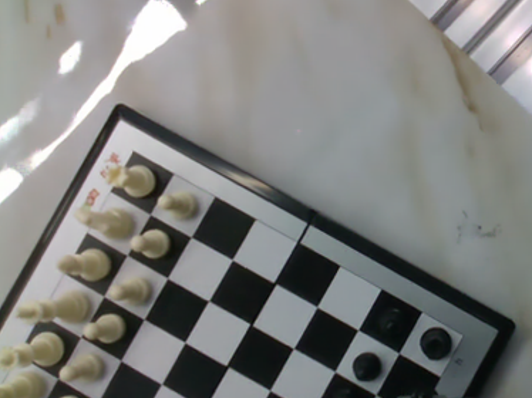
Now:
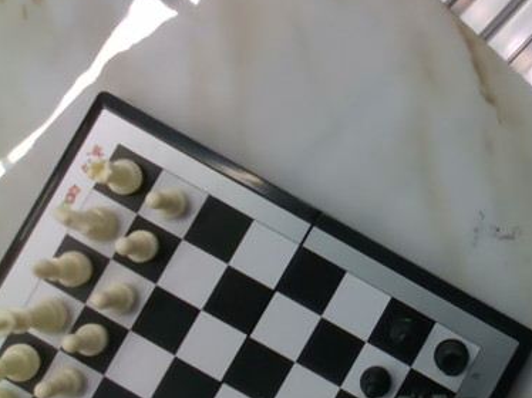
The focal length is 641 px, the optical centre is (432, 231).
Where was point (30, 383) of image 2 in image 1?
[55, 367]
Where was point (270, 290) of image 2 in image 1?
[271, 284]
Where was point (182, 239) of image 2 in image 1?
[191, 237]
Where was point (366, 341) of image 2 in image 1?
[358, 330]
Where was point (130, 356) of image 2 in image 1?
[144, 343]
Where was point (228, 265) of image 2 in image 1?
[232, 260]
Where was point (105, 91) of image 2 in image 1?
[122, 104]
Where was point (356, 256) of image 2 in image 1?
[349, 252]
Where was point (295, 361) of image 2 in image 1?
[293, 348]
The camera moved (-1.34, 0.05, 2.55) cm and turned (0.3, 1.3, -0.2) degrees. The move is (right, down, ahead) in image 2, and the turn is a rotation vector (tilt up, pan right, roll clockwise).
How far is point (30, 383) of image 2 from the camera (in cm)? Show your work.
In image 1: (55, 367)
Lens distortion: small
Corrected for the turn = (55, 367) rotated by (-0.3, -1.3, 0.2) degrees = (34, 371)
Disparity in y = 371 − 383 = -12 px
Pixels from centre = 371 − 231 = 140 px
Depth = (focal length × move down − pixels from centre × move ahead) / disparity = (641 × 0.05 − 140 × 2.55) / (-12) = (32.05 − 357) / (-12) = -324.95 / (-12) = 27.1 cm
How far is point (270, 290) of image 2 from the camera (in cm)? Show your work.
In image 1: (271, 284)
Lens distortion: small
Corrected for the turn = (271, 284) rotated by (-0.3, -1.3, 0.2) degrees = (255, 287)
Disparity in x = 255 − 270 = -15 px
Pixels from centre = 255 − 432 = -177 px
Depth = (focal length × move right − pixels from centre × move ahead) / disparity = (641 × (-1.34) − (-177) × 2.55) / (-15) = (-858.94 − (-451.35)) / (-15) = -407.59 / (-15) = 27.2 cm
